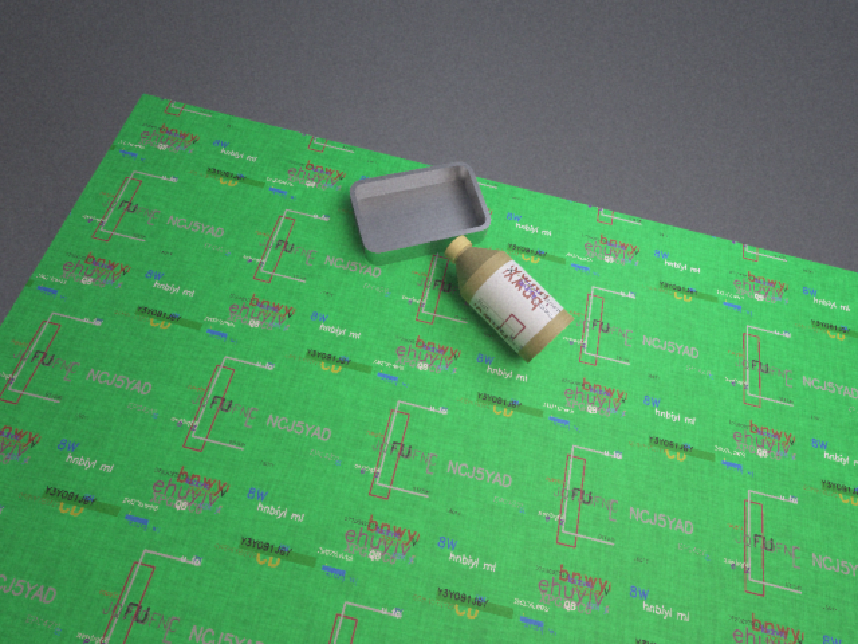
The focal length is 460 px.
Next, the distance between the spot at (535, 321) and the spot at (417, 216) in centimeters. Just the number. 20.1
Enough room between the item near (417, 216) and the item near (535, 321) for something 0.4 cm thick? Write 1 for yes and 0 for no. 1
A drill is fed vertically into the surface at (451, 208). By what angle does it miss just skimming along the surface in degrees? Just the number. 90
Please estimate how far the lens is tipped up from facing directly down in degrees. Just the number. 21
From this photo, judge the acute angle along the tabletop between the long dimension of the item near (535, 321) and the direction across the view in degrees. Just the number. 47
